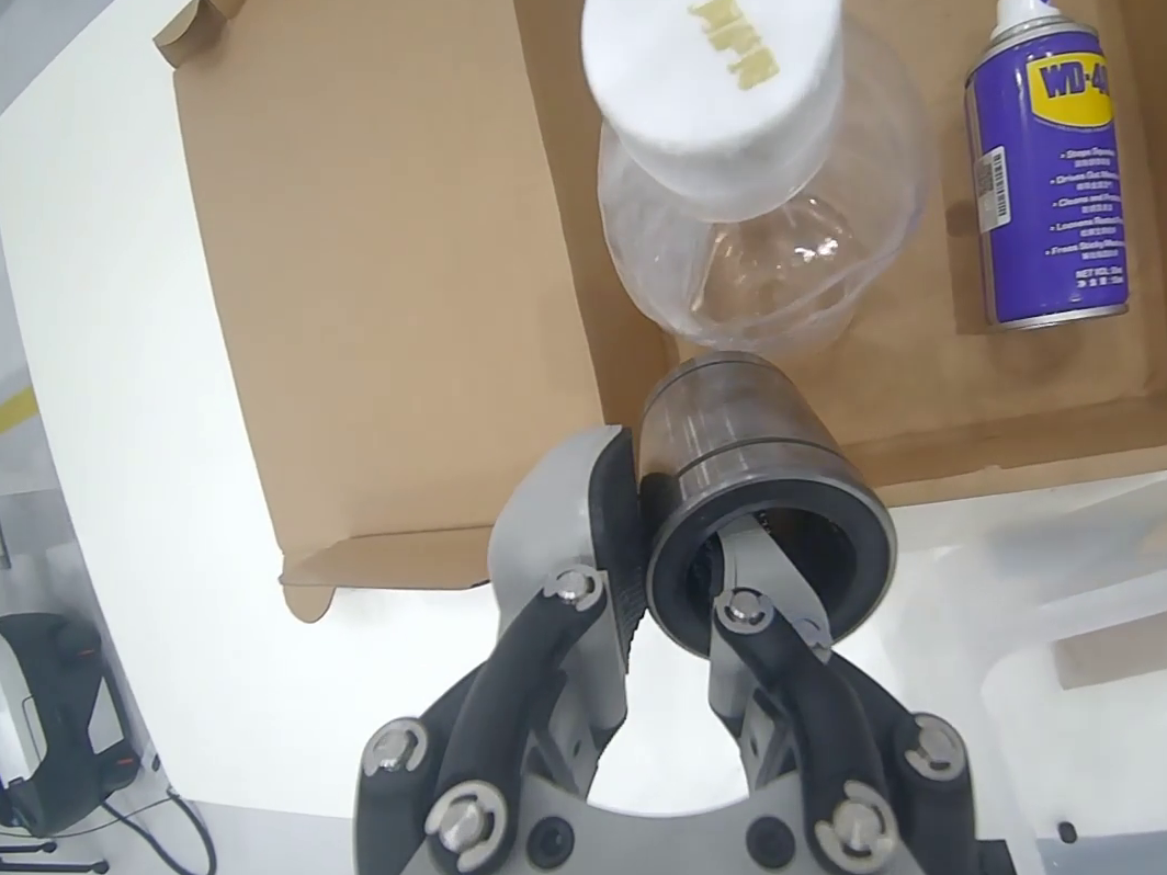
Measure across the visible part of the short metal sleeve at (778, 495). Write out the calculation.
Real span ≈ 5.1 cm
Edges: (641, 511), (869, 486)
Span in the image = √((869 − 641)² + (511 − 486)²) = 229 px
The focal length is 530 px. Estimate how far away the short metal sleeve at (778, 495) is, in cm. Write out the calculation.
Depth = focal length × real span ÷ span in the image = 530 × 5.1 ÷ 229 = 11.8 cm
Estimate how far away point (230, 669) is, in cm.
37.6
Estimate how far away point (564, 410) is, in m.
0.199
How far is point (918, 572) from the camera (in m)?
0.234
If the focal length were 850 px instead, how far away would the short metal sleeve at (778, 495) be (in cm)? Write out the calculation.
Depth = focal length × real span ÷ span in the image = 850 × 5.1 ÷ 229 = 18.9 cm
